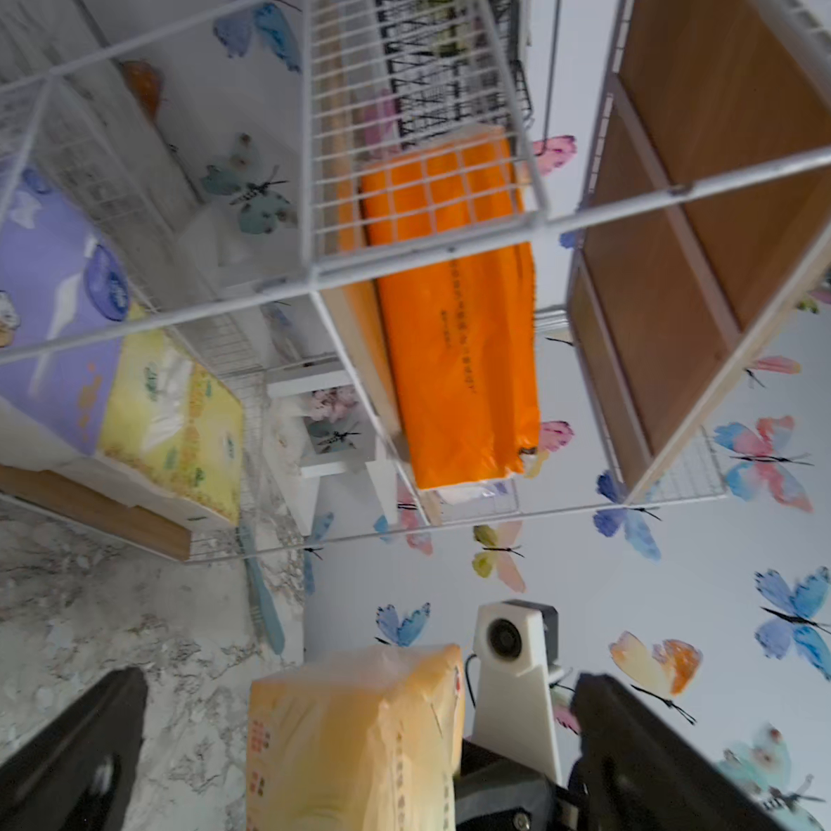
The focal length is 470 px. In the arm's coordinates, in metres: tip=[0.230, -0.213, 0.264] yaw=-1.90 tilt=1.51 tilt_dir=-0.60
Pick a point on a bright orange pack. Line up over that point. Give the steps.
Bright orange pack: pixel (462, 423)
Where the gripper would land: left of the image
Error right in the image ≈ 0.110 m
Error up in the image ≈ 0.183 m
Image right, in the arm's axes = (cos(yaw), sin(yaw)) = (cos(-1.90), sin(-1.90)) = (-0.323, -0.946)
Image up, in the arm's axes = (-sin(yaw), cos(yaw)) = (0.946, -0.323)
Move = error right * image right + error up * image up = 0.110 * (-0.323, -0.946) + 0.183 * (0.946, -0.323) = (0.138, -0.163) m
Goal = tip + move = (0.230, -0.213) + (0.138, -0.163) = (0.368, -0.376) m
Distance to move = sqrt(0.138^2 + (-0.163)^2) = 0.214 m
Lined up before moving (within 0.02 m)? 0.214 >= 0.02, so no
